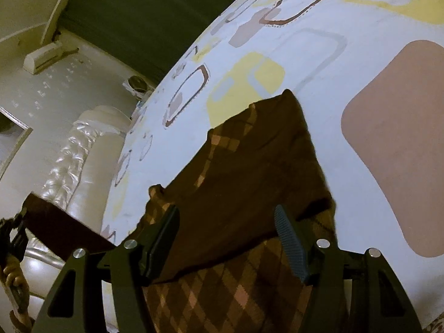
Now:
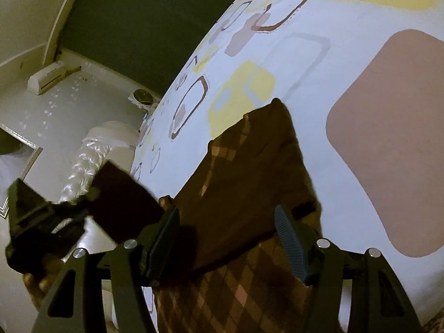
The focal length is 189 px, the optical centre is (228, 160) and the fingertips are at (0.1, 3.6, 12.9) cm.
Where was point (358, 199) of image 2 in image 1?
[374, 199]
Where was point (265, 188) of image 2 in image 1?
[268, 185]
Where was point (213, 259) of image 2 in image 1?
[209, 258]
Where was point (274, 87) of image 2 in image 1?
[283, 79]
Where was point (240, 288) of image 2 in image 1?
[240, 288]
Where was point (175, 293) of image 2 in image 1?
[163, 291]
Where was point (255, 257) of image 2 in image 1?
[257, 256]
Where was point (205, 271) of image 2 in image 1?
[198, 268]
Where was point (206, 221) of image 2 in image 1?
[202, 217]
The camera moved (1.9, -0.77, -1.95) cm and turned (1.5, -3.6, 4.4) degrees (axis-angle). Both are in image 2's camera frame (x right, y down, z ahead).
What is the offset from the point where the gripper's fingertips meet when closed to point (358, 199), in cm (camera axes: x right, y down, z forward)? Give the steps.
Same point in image 1: (374, 199)
Lens distortion: too large to triangulate
Depth ≈ 12.6 cm
Right of the camera ≈ 10.8 cm
Down from the camera ≈ 3.2 cm
Offset = (right, down, depth) - fingertips = (10.8, 3.2, 12.6) - (0.1, 3.6, 12.9) = (10.7, -0.4, -0.3) cm
If I closed now, would that point be between the fingertips? no
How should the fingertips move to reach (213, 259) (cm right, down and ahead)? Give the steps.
Same point in image 1: (209, 258)
Lens distortion: noticeable, but triangulation still works here
Corrected for the turn = (209, 258) rotated by (-1.5, 3.6, -4.4) degrees = (229, 265)
Disparity in x = 229 - 213 = 16 px
Pixels from centre = 229 - 228 = 1 px
Depth = (focal length · move right - pixels from centre · move ahead) / disparity = (189 · 1.9 - 1 · (-1.95)) / 16 = (359.1 - (-1.95)) / 16 = 361.05 / 16 = 22.6 cm
Right of the camera ≈ -2.0 cm
Down from the camera ≈ 13.1 cm
Offset = (right, down, depth) - fingertips = (-2.0, 13.1, 22.6) - (0.1, 3.6, 12.9) = (-2.1, 9.5, 9.7) cm
If I closed now, would that point be between the fingertips? no
